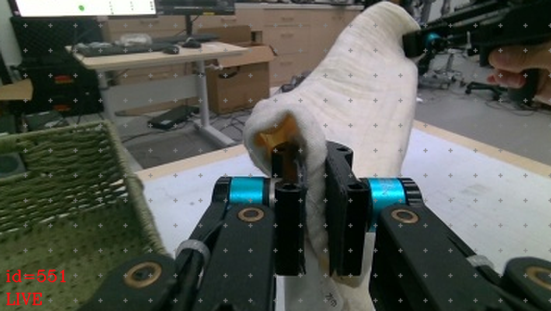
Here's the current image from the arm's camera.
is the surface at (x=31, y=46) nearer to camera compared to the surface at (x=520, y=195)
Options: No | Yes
No
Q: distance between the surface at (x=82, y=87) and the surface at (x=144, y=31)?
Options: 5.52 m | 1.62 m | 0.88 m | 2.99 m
0.88 m
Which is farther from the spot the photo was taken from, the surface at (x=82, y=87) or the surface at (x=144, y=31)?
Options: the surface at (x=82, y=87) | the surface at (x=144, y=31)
the surface at (x=82, y=87)
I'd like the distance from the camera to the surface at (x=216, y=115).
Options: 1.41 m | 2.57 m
2.57 m
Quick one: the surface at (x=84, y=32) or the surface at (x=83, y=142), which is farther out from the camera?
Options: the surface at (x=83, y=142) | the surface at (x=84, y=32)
the surface at (x=84, y=32)
